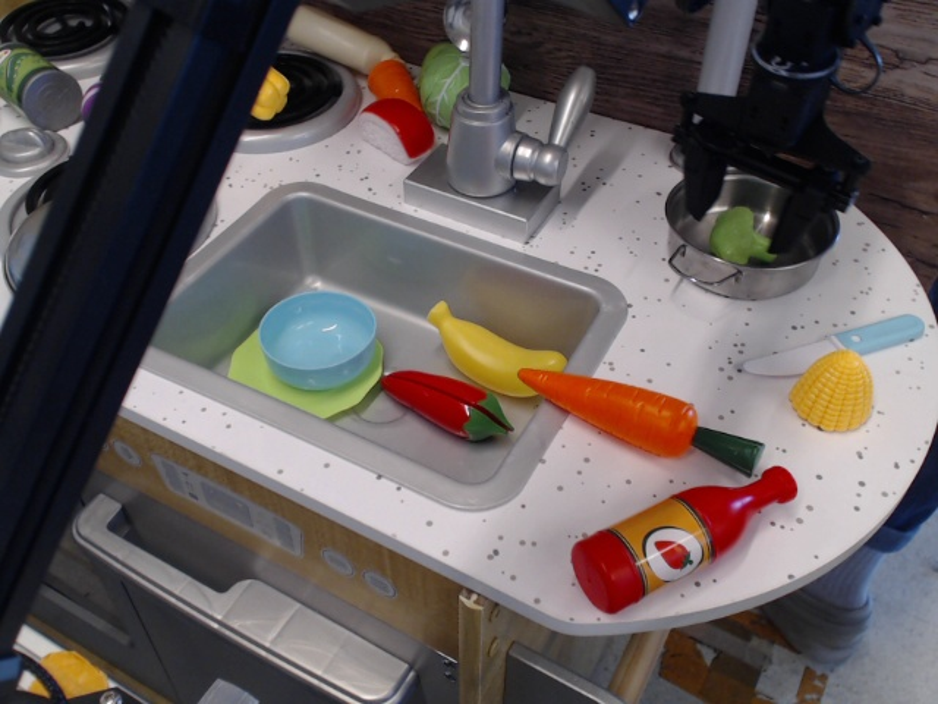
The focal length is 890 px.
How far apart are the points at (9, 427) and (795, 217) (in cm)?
40.3
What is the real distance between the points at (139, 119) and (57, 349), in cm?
4.5
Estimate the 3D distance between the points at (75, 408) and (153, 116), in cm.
6.0
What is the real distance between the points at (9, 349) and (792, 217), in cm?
39.9
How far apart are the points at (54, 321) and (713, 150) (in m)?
0.387
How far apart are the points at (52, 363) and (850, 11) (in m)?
0.364
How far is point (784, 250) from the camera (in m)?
0.487
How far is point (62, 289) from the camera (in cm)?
16.7
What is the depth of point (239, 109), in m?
0.172
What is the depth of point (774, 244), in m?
0.488
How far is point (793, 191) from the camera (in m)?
0.458
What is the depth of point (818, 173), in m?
0.454
